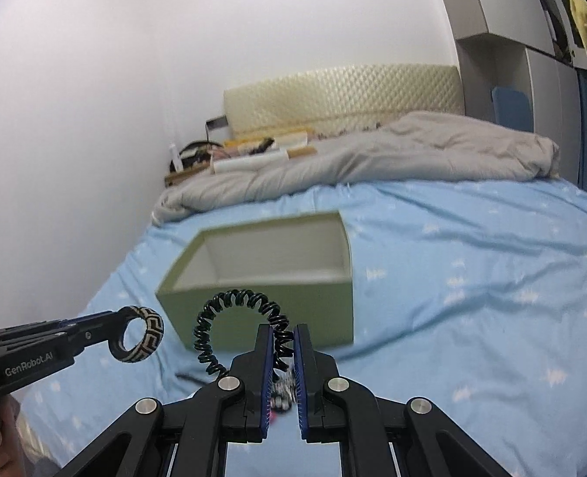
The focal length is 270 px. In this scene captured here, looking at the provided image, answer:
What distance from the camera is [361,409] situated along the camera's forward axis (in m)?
0.061

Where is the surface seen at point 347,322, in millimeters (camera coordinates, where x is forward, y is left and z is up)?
(284, -61, -93)

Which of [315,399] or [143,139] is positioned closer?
[315,399]

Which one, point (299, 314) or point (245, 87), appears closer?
point (299, 314)

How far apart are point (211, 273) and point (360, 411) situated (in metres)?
0.432

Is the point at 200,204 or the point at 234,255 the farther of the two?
the point at 200,204

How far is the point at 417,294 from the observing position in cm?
35.8

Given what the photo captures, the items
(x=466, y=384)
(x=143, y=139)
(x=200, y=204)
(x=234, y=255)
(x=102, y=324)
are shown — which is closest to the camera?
(x=102, y=324)

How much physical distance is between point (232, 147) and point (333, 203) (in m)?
1.119

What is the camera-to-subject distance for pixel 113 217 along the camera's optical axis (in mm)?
1151

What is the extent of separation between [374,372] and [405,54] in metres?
2.041

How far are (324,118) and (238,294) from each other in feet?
5.895

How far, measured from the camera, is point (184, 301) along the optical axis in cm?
29.6

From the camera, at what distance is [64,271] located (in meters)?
0.801

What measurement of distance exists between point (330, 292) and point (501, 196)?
25.63 inches

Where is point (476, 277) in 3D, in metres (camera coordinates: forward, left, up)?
(0.357, -0.297, -0.056)

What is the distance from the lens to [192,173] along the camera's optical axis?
1.624m

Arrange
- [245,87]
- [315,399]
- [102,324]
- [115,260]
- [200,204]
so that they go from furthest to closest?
[245,87] > [115,260] > [200,204] > [102,324] > [315,399]

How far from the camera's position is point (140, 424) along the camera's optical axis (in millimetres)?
50

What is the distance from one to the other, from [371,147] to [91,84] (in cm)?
140.7

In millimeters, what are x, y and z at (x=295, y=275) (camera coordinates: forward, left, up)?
(457, -4, -63)

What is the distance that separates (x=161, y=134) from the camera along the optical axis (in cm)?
162.3

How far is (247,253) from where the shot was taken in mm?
456
